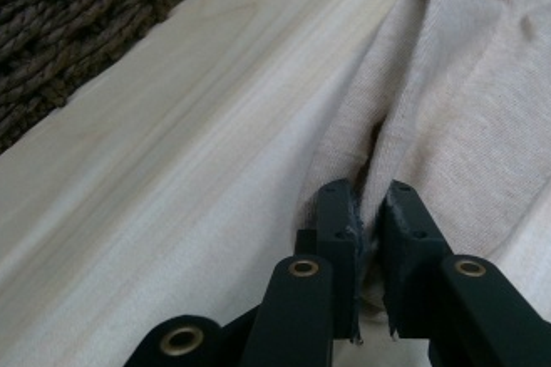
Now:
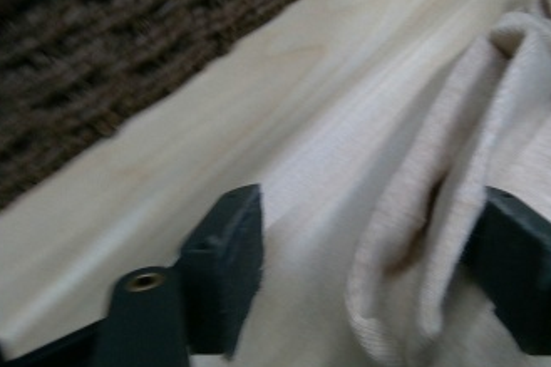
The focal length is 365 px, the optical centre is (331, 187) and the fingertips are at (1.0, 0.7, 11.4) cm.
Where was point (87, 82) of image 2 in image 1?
[28, 51]
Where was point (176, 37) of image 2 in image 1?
[109, 2]
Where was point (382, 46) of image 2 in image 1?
out of view
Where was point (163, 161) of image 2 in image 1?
[114, 122]
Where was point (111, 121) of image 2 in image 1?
[58, 89]
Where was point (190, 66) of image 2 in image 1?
[129, 32]
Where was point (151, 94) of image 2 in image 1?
[95, 62]
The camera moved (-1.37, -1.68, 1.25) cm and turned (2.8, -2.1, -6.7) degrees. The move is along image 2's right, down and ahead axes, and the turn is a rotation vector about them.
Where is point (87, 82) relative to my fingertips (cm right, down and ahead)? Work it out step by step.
In image 1: (28, 51)
Lens distortion: small
With the camera's turn undone = (28, 51) rotated by (-2.8, 2.1, 6.7) degrees = (71, 43)
Parallax in y = 43 − 82 = -39 px
Pixels from centre = 43 − 187 = -144 px
Depth = (focal length × move down − pixels from centre × move ahead) ÷ parallax = (365 × (-1.68) − (-144) × 1.25) ÷ (-39) = (-613.2 − (-180)) ÷ (-39) = -433.2 ÷ (-39) = 11.1 cm
Right of the camera = (x − centre x) × depth ÷ focal length = (87 − 331) × 11.1 ÷ 365 = -7.4 cm
Down from the camera = (y − centre y) × depth ÷ focal length = (82 − 187) × 11.1 ÷ 365 = -3.2 cm
Offset = (right, down, depth) − fingertips = (-7.4, -3.2, 11.1) − (1.0, 0.7, 11.4) = (-8.4, -3.9, -0.3) cm
If I closed now, would that point be between the fingertips? no
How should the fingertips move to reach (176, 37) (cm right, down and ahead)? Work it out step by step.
In image 1: (109, 2)
Lens distortion: small
With the camera's turn undone = (109, 2) rotated by (-2.8, 2.1, 6.7) degrees = (153, 5)
Parallax in y = 5 − 37 = -32 px
Pixels from centre = 5 − 187 = -182 px
Depth = (focal length × move down − pixels from centre × move ahead) ÷ parallax = (365 × (-1.68) − (-182) × 1.25) ÷ (-32) = (-613.2 − (-227.5)) ÷ (-32) = -385.7 ÷ (-32) = 12.1 cm
Right of the camera = (x − centre x) × depth ÷ focal length = (176 − 331) × 12.1 ÷ 365 = -5.1 cm
Down from the camera = (y − centre y) × depth ÷ focal length = (37 − 187) × 12.1 ÷ 365 = -5.0 cm
Offset = (right, down, depth) − fingertips = (-5.1, -5.0, 12.1) − (1.0, 0.7, 11.4) = (-6.1, -5.7, 0.7) cm
If I closed now, would that point be between the fingertips? no
